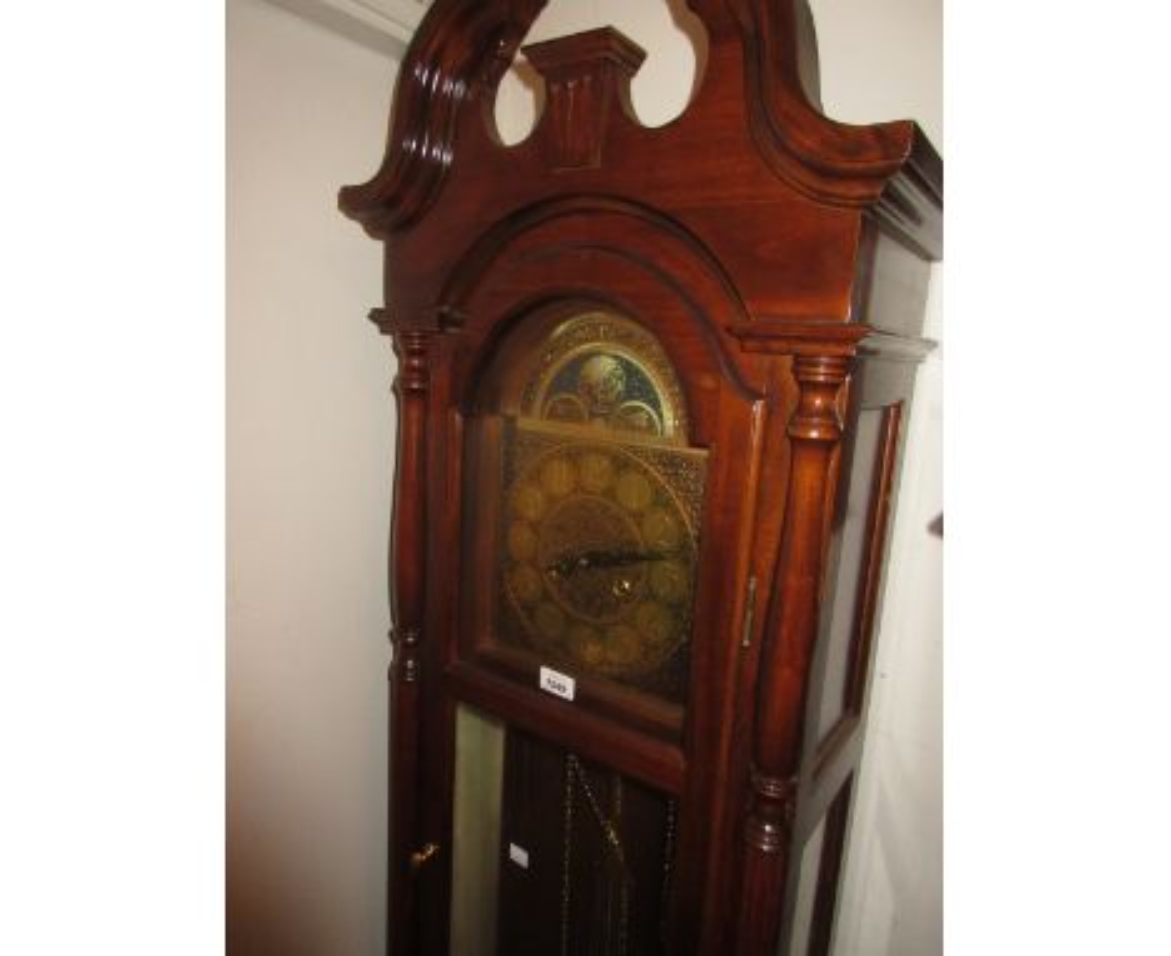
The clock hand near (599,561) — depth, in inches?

31.9 in

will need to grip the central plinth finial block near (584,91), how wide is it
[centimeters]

13.2 cm

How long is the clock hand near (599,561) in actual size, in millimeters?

127 mm

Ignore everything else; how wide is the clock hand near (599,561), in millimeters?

17 mm

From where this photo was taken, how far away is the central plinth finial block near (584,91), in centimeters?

71.4 cm

